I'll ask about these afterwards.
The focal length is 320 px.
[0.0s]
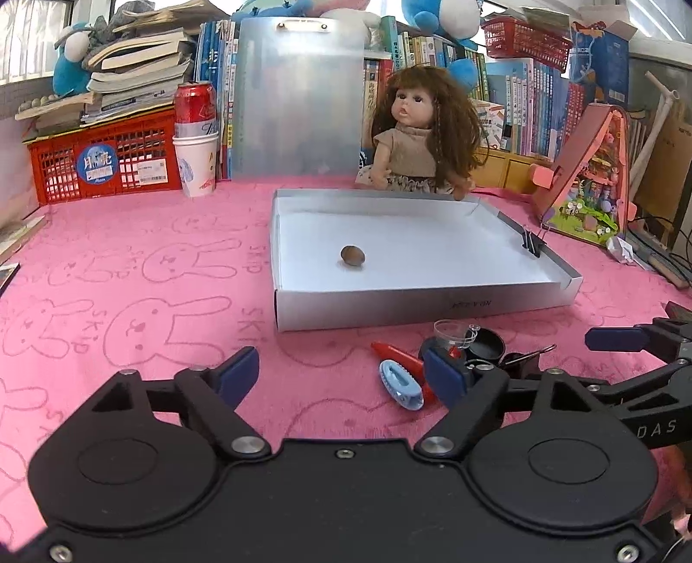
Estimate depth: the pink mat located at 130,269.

That's 27.7 cm.

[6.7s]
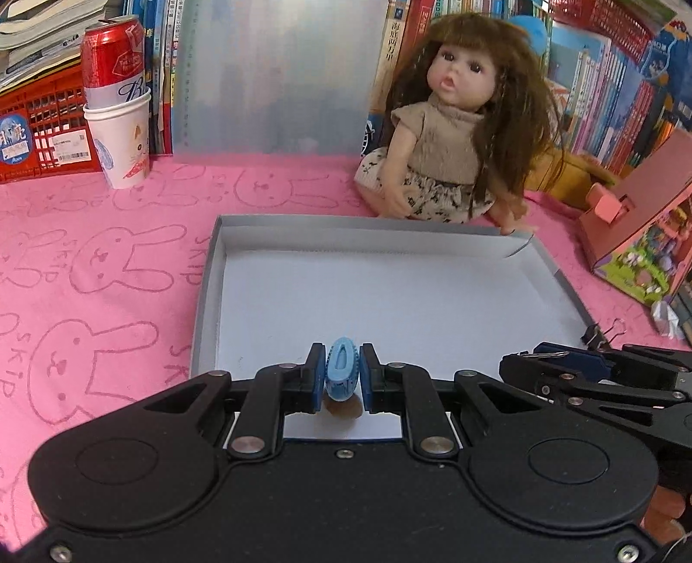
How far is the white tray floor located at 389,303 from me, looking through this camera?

23.4 cm or so.

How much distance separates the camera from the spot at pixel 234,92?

Estimated at 30.8 cm.

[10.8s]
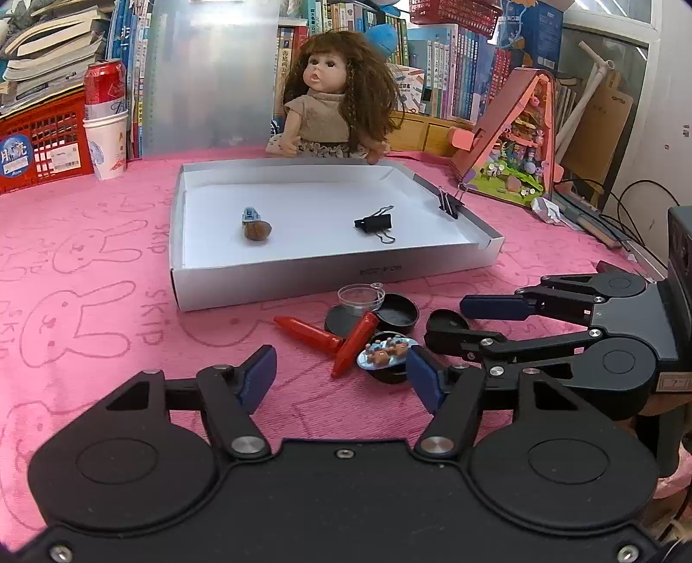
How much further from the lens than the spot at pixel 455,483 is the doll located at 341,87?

The doll located at 341,87 is farther by 38.1 cm.

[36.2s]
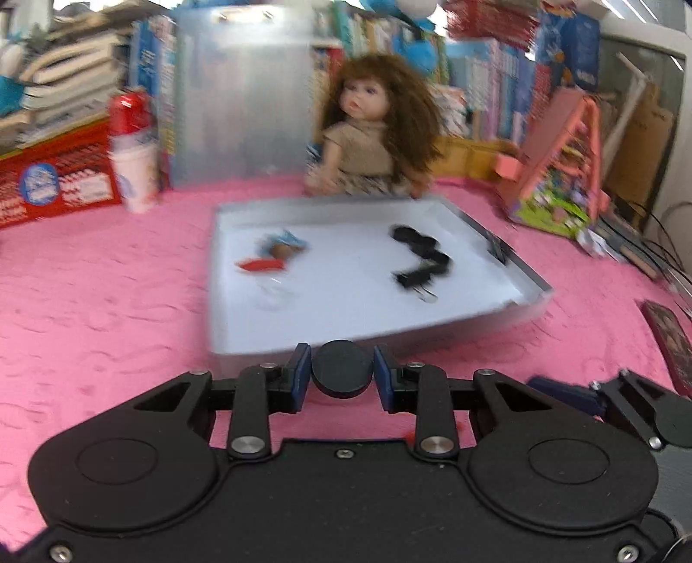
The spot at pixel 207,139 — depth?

About 45.5 cm.

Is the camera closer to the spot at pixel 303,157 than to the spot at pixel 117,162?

nope

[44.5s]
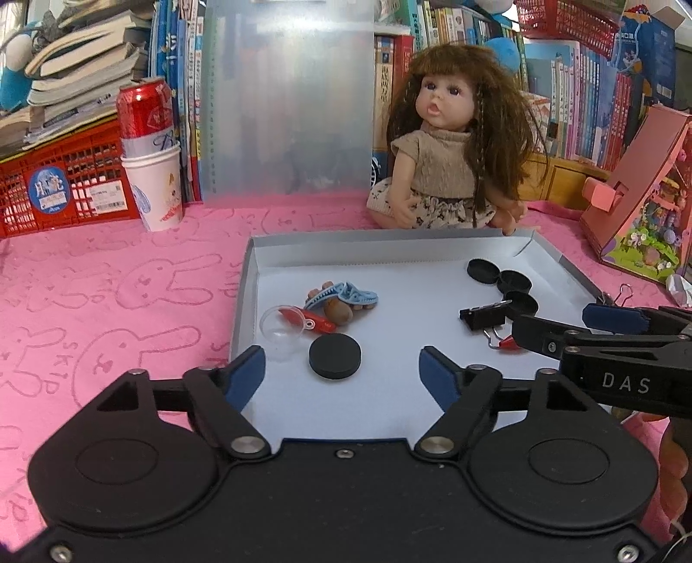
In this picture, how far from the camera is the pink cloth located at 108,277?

Its depth is about 26.4 cm.

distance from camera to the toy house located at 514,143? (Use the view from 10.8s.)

Around 46.7 cm.

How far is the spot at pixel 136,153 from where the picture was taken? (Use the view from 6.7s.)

The spot at pixel 136,153 sits about 27.0 cm away.

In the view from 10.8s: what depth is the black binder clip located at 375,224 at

It's roughly 32.2 cm from the lens.

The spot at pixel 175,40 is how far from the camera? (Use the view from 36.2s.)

I'd estimate 35.3 cm.

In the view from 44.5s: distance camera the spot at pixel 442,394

Looks like 10.9 cm.

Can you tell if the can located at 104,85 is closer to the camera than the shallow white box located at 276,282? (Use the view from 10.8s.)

nope

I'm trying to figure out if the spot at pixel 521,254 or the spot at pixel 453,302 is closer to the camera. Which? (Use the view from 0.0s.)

The spot at pixel 453,302 is in front.

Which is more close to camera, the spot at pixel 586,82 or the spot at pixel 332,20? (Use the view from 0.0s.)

The spot at pixel 332,20 is nearer the lens.

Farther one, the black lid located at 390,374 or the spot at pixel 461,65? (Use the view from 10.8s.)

The spot at pixel 461,65.

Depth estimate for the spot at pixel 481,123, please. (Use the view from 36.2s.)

About 57.1 cm.

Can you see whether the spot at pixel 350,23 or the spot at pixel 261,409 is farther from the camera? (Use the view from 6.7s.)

I think the spot at pixel 350,23.

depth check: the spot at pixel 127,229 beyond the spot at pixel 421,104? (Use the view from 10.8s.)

nope

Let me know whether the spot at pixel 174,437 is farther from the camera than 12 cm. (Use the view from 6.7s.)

nope

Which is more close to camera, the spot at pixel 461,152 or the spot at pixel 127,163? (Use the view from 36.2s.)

Closer: the spot at pixel 127,163

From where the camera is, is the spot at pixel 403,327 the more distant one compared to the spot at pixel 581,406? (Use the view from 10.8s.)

yep

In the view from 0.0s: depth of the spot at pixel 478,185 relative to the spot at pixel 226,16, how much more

19.1 cm behind.

